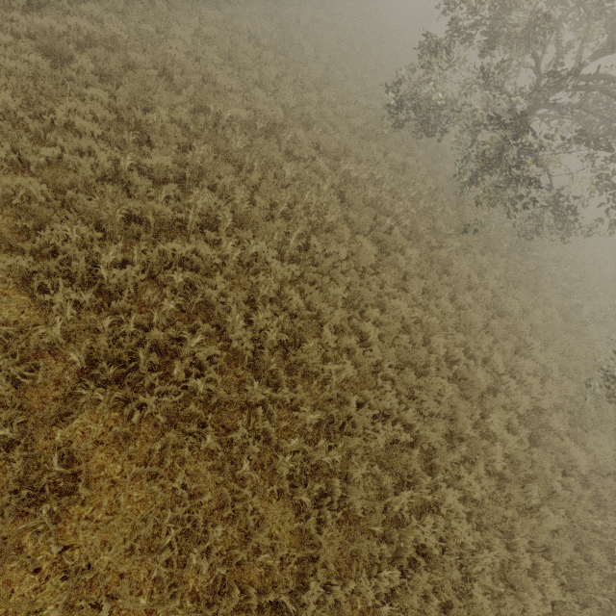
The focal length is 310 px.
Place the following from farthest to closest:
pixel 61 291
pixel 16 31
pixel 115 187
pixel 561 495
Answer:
pixel 16 31 → pixel 561 495 → pixel 115 187 → pixel 61 291

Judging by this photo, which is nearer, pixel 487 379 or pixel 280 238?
pixel 280 238

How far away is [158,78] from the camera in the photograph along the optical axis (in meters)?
9.44

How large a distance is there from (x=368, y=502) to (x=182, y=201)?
710cm

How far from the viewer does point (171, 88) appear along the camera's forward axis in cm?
959

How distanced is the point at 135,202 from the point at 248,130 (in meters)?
5.23

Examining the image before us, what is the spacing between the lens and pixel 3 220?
5164 millimetres

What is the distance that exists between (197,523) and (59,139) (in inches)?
305

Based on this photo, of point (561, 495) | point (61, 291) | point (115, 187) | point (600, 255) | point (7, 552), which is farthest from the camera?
point (600, 255)

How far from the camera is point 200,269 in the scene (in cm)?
612

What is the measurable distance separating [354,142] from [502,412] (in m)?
11.4

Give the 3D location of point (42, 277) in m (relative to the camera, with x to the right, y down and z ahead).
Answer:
(-3.96, -0.45, 4.60)

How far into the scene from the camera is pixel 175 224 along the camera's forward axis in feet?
21.5

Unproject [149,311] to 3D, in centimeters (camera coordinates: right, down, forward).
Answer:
(-289, 6, 561)

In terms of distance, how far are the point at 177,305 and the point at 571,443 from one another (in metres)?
10.1

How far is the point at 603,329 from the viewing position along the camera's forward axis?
45.3 feet

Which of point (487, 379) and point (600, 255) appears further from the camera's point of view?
point (600, 255)

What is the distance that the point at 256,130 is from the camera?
10.1 meters

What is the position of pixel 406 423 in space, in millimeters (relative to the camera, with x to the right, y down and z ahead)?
(2126, 2478, 6637)

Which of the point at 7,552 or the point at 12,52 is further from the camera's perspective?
the point at 12,52

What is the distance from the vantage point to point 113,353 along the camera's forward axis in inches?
182

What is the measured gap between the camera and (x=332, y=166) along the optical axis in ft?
36.9

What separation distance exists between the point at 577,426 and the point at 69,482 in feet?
40.2
